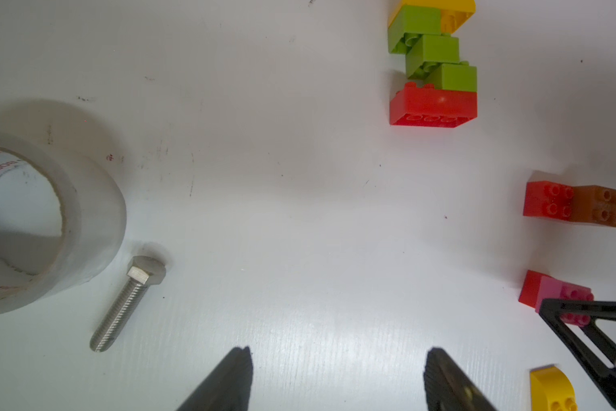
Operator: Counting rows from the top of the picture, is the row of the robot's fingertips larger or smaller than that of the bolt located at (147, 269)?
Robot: larger
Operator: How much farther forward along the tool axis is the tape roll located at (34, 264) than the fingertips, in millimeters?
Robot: ~88mm
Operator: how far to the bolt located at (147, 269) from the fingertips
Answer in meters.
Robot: ~0.159m
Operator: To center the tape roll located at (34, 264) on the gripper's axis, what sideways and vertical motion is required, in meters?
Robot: 0.211m to the left / 0.028m down
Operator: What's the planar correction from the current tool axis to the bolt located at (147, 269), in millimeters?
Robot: 131mm to the left / 30mm down
